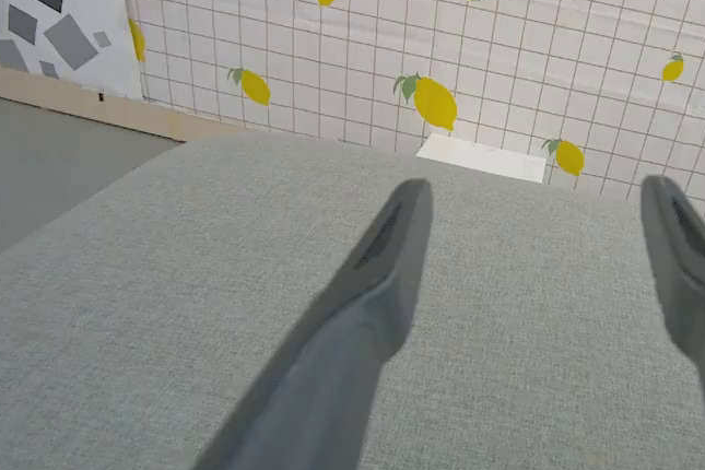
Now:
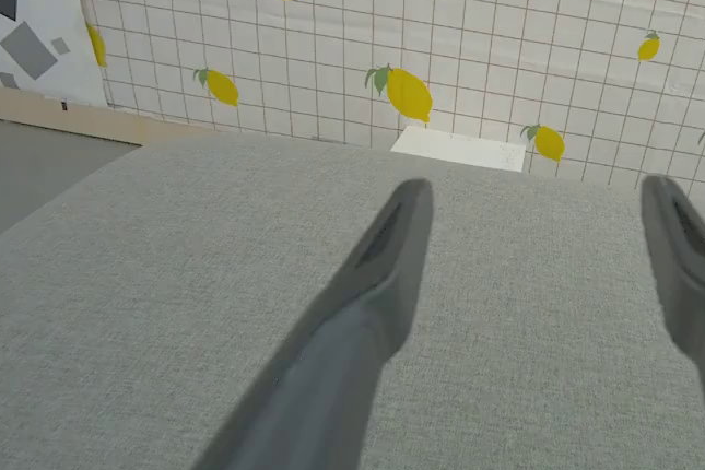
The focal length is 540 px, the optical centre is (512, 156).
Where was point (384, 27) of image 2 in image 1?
[415, 37]
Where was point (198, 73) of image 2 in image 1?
[233, 72]
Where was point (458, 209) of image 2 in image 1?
[492, 217]
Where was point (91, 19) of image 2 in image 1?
[133, 15]
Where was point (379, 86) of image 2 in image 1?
[407, 94]
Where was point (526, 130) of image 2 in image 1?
[547, 144]
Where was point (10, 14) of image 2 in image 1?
[56, 6]
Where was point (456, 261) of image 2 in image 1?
[489, 266]
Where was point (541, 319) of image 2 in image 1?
[570, 325]
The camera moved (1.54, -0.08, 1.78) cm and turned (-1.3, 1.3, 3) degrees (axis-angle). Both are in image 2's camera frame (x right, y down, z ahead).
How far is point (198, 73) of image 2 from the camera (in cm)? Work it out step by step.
Match in image 1: (233, 72)
Lens distortion: small
Corrected for the turn = (233, 72) rotated by (1.3, -1.3, -3) degrees = (212, 74)
Disparity in x = 212 - 198 = 14 px
Pixels from centre = 212 - 512 = -300 px
Depth = (focal length · move right - pixels from centre · move ahead) / disparity = (540 · 1.54 - (-300) · 1.78) / 14 = (831.6 - (-534)) / 14 = 1365.6 / 14 = 97.5 cm
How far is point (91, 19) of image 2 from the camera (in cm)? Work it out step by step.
Match in image 1: (133, 15)
Lens distortion: too large to triangulate
Depth by eye ≈ 93.5 cm
